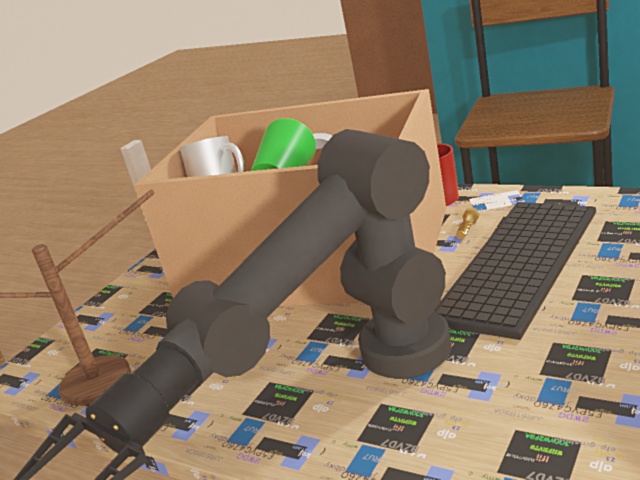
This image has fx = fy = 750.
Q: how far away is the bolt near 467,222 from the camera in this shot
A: 1.223 m
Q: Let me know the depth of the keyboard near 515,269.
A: 1.071 m
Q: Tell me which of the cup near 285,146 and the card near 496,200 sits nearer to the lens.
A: the cup
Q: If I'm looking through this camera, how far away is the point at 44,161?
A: 4.678 m
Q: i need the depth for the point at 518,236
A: 1.156 m
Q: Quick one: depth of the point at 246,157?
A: 1.372 m
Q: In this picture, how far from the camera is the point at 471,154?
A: 2.894 m
